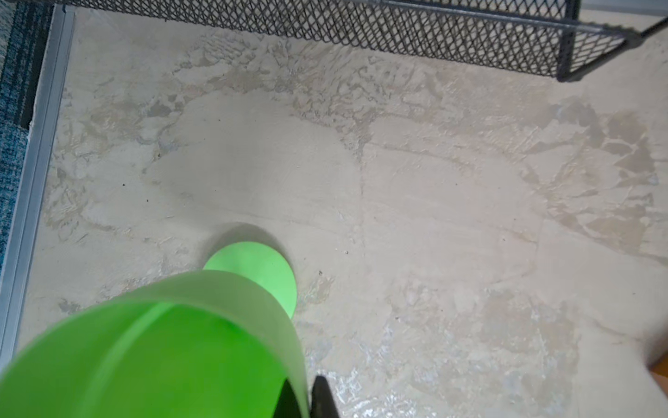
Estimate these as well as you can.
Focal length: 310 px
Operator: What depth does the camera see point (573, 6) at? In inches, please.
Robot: ~7.4 inches.
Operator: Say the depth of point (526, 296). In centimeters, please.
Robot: ~24.9 centimeters.
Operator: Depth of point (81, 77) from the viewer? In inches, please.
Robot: ~9.7 inches.
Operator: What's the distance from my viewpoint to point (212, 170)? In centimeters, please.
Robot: ~24.4 centimeters.
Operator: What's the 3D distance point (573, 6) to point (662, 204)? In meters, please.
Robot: ~0.172 meters.
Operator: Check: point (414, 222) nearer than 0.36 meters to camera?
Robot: Yes.
